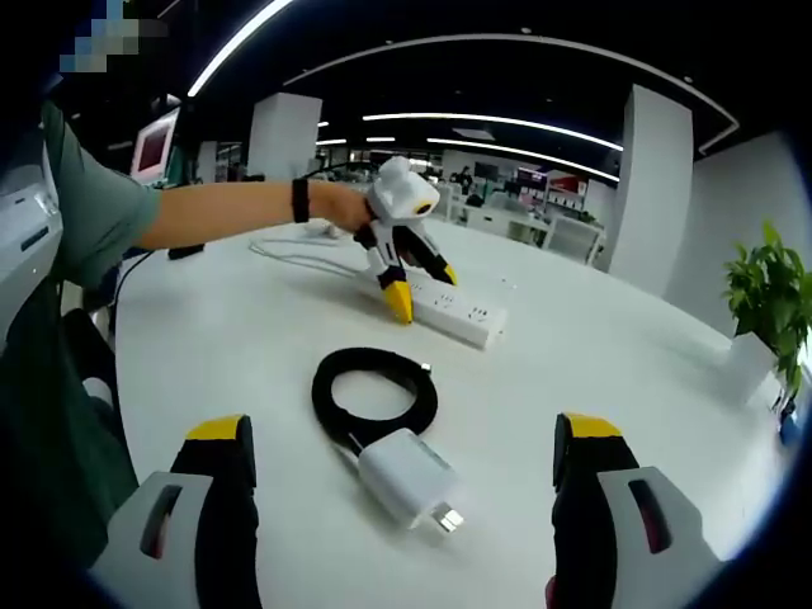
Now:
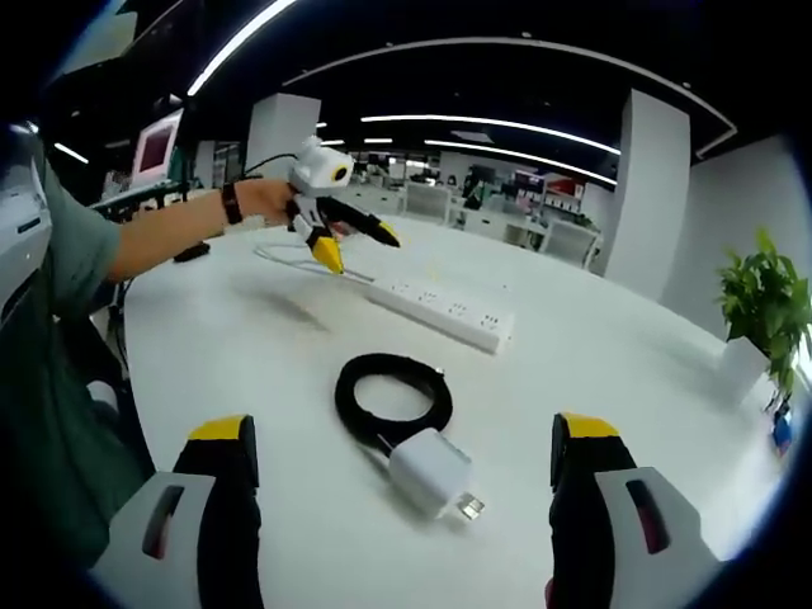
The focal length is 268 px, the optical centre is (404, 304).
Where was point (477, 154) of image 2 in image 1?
[479, 151]
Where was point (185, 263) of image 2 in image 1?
[181, 260]
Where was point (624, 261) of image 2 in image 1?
[628, 258]
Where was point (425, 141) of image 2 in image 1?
[428, 139]
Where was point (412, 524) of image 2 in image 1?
[384, 533]
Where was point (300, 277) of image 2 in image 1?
[290, 271]
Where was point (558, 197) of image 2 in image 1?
[562, 194]
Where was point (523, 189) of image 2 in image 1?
[526, 186]
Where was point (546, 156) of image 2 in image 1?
[548, 153]
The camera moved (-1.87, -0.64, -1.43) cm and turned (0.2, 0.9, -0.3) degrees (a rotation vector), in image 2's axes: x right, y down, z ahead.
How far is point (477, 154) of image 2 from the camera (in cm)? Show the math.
Match in image 1: (479, 151)
Lens distortion: too large to triangulate
Depth by eye ≈ 455.7 cm
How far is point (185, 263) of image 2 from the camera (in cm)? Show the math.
Match in image 1: (181, 260)
Lens distortion: too large to triangulate
Depth by eye ≈ 43.0 cm
